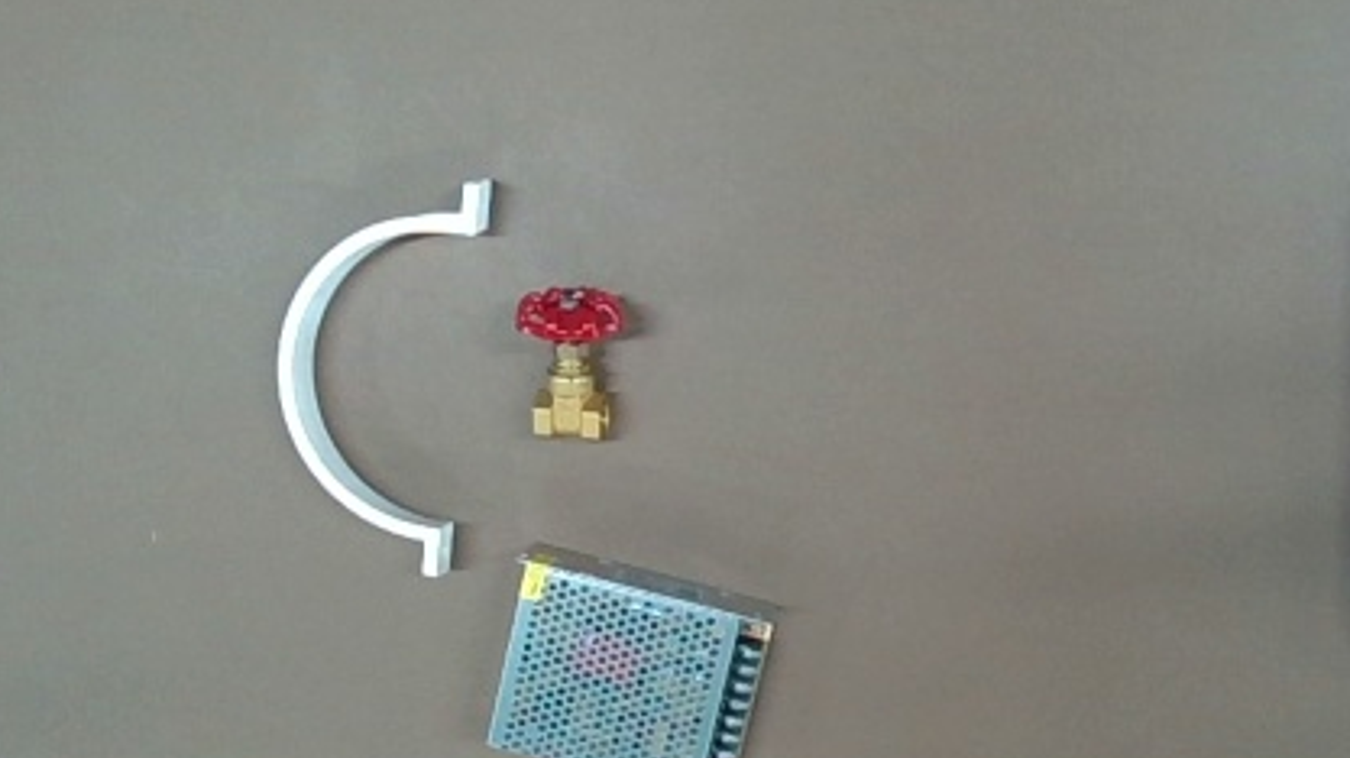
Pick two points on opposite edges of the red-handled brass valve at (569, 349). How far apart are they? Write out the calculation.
True size ≈ 7.2 cm
Edges: (569, 289), (569, 435)
Size in pixels = 435 - 289 = 146 px
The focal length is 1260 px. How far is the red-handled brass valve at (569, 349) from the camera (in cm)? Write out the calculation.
Distance from the camera = focal length * true size / size in pixels = 1260 * 7.2 / 146 = 62.1 cm
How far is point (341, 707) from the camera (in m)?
0.668
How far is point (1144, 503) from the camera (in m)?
0.641
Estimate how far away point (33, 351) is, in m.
0.644
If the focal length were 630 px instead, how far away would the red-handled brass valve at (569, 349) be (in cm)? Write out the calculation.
Distance from the camera = focal length * true size / size in pixels = 630 * 7.2 / 146 = 31.1 cm
